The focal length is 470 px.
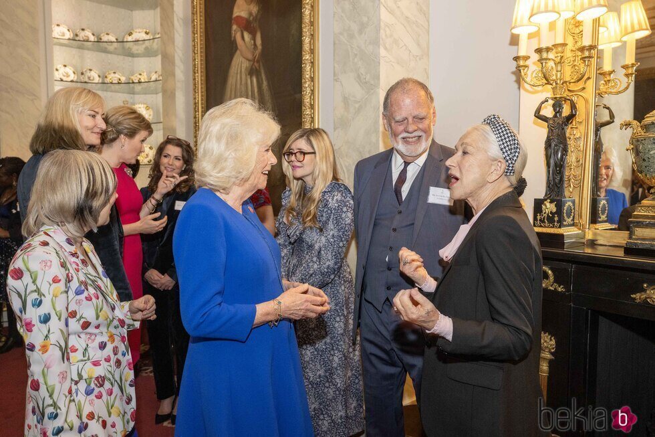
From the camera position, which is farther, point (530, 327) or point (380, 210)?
point (380, 210)

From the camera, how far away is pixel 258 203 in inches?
151

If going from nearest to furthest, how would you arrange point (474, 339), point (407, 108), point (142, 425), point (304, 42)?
point (474, 339)
point (407, 108)
point (142, 425)
point (304, 42)

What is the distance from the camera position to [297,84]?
168 inches

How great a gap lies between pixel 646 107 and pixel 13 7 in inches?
268

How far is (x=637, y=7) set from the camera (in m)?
2.86

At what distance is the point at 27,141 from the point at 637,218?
6577 millimetres

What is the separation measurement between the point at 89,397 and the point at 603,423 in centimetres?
274

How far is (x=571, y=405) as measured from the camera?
2.72 meters

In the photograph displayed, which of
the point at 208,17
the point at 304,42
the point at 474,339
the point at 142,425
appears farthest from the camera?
the point at 208,17

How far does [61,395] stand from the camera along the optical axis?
1.59 m

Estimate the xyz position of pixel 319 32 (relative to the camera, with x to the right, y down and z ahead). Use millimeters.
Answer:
(-66, -1602, 4027)

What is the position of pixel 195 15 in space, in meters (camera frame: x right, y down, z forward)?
(-1.57, -2.41, 5.56)

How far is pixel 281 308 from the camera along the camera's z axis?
1775 millimetres

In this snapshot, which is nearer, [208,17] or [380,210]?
[380,210]

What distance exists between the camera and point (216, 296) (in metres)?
1.64

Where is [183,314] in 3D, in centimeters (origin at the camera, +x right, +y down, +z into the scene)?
(-51, 34, 167)

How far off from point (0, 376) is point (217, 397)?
3.87m

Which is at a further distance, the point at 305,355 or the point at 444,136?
the point at 444,136

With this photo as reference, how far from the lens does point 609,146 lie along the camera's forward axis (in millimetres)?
3000

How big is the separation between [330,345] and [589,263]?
5.07 feet

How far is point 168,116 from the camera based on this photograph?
234 inches

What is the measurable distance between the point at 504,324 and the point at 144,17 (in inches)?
292
